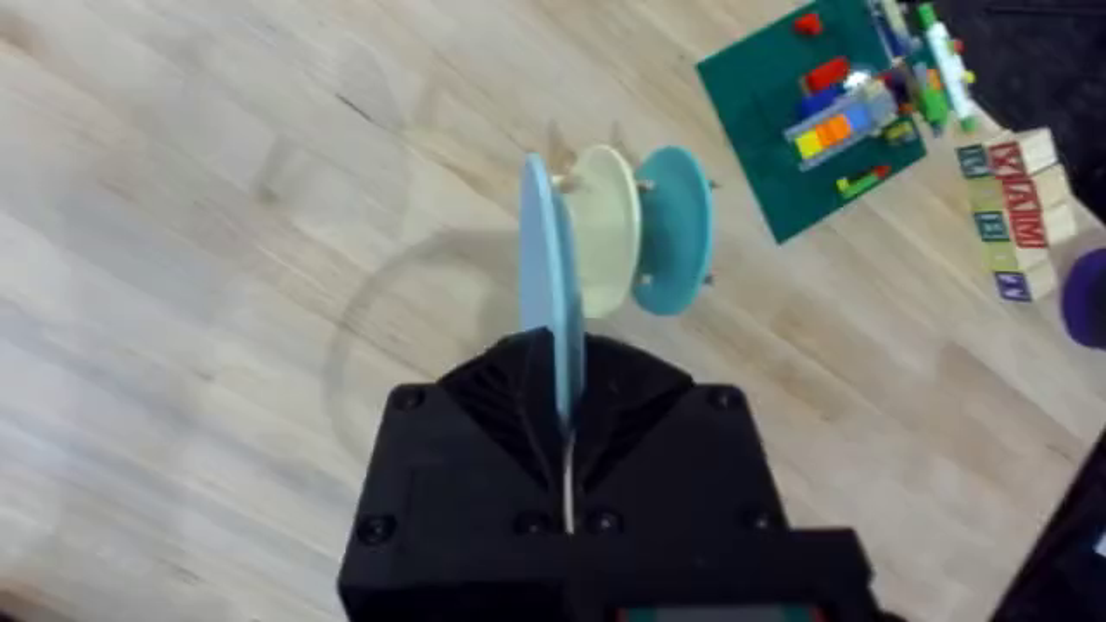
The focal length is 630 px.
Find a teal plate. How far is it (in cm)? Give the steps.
Location: (680, 225)
Endpoints: (671, 313), (676, 148)
Size in pixels = √((676 − 671)² + (313 − 148)²) = 165 px
Physical size ≈ 10.8 cm
Depth = focal length × physical size ÷ size in pixels = 630 × 10.8 ÷ 165 = 41.2 cm
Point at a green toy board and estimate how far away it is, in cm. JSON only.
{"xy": [761, 99], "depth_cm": 50.4}
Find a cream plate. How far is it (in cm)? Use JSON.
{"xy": [603, 256], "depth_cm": 40.7}
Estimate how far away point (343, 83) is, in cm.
43.7
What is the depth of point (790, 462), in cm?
54.5
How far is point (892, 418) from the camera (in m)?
0.565
